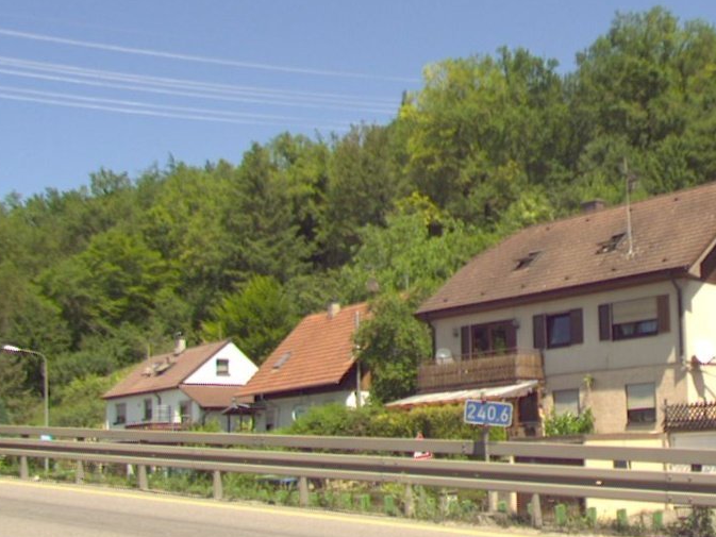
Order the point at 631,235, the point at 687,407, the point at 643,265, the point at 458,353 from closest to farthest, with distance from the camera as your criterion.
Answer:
the point at 687,407, the point at 643,265, the point at 631,235, the point at 458,353

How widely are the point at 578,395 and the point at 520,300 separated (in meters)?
4.13

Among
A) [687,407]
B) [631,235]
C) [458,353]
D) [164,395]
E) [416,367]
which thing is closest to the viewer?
[687,407]

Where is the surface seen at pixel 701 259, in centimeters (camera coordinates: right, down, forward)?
(1093, -29, 3288)

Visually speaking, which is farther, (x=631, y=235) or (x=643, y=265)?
(x=631, y=235)

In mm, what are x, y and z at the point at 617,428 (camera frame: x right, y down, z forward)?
(8681, 5132, 34321)

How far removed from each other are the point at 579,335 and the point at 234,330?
4472cm

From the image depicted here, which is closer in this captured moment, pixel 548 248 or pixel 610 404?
pixel 610 404

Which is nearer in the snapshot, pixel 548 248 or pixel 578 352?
pixel 578 352

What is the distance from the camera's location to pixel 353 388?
48.9 m

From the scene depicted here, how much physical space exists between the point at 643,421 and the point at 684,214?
7.51 m

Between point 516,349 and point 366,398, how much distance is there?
492 inches

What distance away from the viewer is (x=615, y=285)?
34.5 meters

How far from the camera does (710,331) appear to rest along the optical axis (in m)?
33.4

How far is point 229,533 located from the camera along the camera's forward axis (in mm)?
11456

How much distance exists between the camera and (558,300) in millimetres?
36562

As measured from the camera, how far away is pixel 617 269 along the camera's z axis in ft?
116

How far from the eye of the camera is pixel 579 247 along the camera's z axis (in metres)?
39.3

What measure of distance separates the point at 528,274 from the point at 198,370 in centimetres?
3081

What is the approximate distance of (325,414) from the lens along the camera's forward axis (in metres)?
43.1

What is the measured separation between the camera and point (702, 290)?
110 ft

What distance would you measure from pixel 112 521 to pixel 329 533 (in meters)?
2.98

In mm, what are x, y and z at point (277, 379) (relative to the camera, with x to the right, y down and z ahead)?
(-3944, 5507, 54486)
